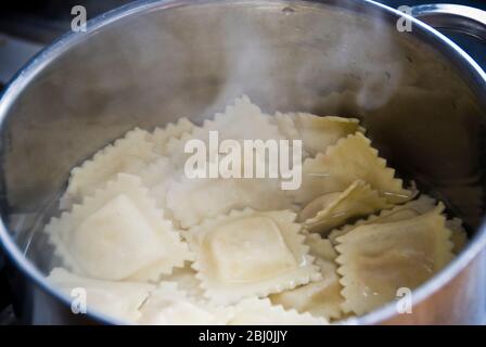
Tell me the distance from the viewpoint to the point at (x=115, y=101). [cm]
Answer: 46.8 centimetres.
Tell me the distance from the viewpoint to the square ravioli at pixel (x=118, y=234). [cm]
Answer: 43.4 centimetres.
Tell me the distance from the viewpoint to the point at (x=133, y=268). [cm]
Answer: 42.1 centimetres.
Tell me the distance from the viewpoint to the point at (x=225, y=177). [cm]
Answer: 46.3 centimetres.
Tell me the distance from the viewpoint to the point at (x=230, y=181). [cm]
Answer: 46.2 centimetres.
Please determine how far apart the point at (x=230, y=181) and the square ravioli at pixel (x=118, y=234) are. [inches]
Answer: Best guess: 2.3 inches.
